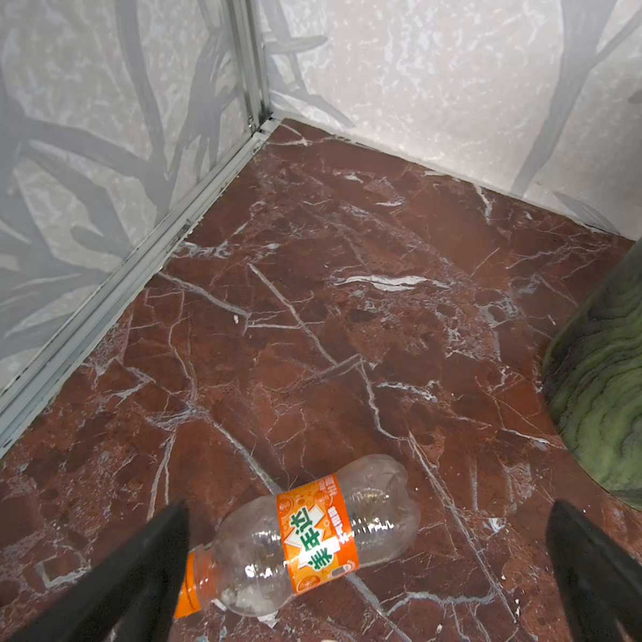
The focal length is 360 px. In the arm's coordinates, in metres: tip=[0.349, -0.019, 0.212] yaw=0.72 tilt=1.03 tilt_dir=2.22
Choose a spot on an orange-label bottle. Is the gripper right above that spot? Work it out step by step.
Orange-label bottle: pixel (320, 551)
Going straight down, the gripper lands at: (336, 546)
Error right in the picture ≈ -0.010 m
Error up in the picture ≈ -0.002 m
Picture right, in the arm's axes = (cos(yaw), sin(yaw)) = (cos(0.72), sin(0.72)) = (0.752, 0.659)
Picture up, in the arm's axes = (-sin(yaw), cos(yaw)) = (-0.659, 0.752)
Move = error right * picture right + error up * picture up = -0.010 * (0.752, 0.659) + (-0.002) * (-0.659, 0.752) = (-0.006, -0.008) m
Goal = tip + move = (0.349, -0.019) + (-0.006, -0.008) = (0.343, -0.027) m
Length of the move = sqrt((-0.006)^2 + (-0.008)^2) = 0.010 m
Lined up (within 0.02 m)? 0.010 < 0.02, so yes
